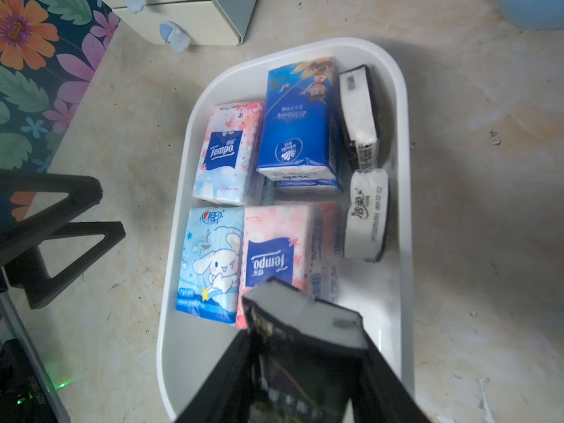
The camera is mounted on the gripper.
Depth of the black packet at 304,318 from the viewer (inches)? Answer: About 3 inches.
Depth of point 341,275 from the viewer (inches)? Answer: About 7 inches.
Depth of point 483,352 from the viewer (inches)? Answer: About 6 inches.
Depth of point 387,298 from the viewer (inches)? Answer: About 7 inches.
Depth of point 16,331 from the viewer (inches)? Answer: About 14 inches.
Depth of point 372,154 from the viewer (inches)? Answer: About 5 inches.
